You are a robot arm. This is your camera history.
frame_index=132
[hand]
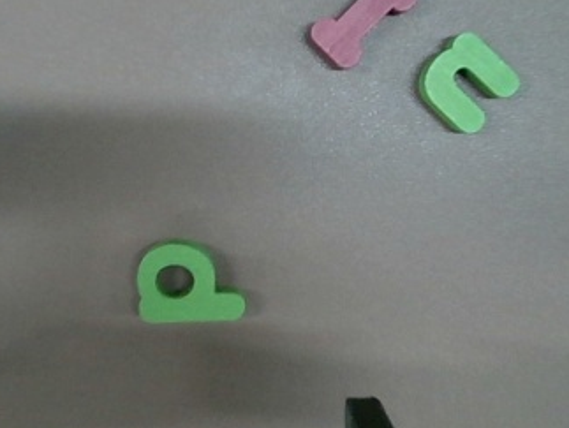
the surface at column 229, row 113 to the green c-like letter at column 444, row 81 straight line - 0.064 meters
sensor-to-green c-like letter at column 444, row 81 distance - 0.205 meters
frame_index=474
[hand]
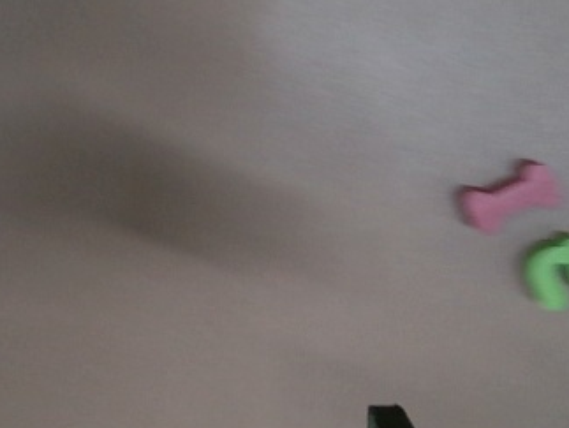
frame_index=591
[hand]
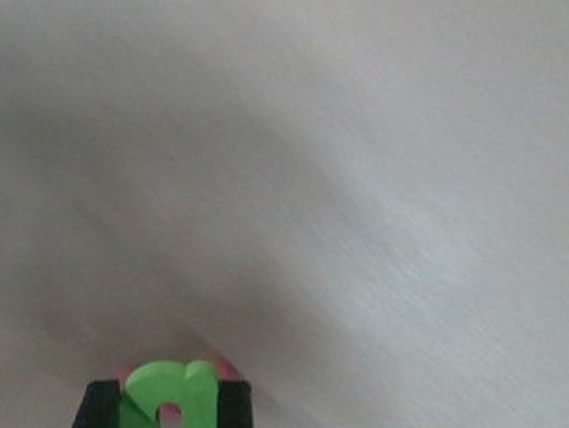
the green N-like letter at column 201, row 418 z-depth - 0.155 meters
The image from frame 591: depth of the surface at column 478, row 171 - 0.188 meters
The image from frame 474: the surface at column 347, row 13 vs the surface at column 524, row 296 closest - The surface at column 347, row 13
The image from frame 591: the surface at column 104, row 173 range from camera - 0.179 meters
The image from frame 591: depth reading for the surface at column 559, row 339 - 0.194 meters
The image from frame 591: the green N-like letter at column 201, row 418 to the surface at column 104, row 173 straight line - 0.068 meters
